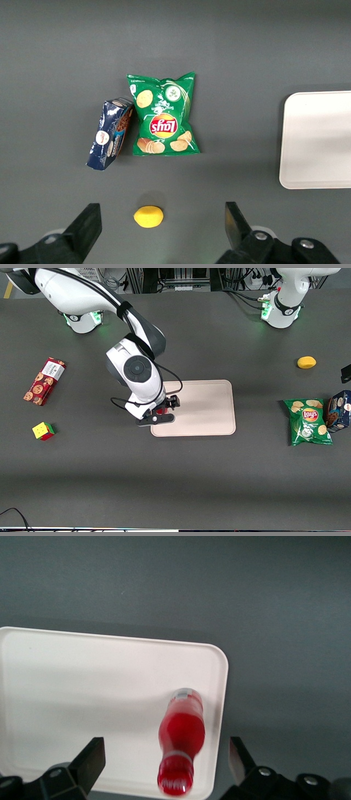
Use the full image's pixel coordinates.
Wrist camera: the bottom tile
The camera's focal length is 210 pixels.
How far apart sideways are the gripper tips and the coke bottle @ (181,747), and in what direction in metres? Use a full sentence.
The sideways correction needed to align the end effector with the coke bottle @ (181,747) is 0.013 meters right.

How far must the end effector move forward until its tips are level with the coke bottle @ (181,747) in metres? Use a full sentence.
The forward distance from the fingertips along the gripper's axis to the coke bottle @ (181,747) is 0.039 meters.

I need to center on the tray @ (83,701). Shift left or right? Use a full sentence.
The side of the gripper that the tray @ (83,701) is on is the left.

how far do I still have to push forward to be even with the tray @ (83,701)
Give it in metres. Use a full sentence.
Along where the gripper points, the separation between its tips and the tray @ (83,701) is 0.192 meters.

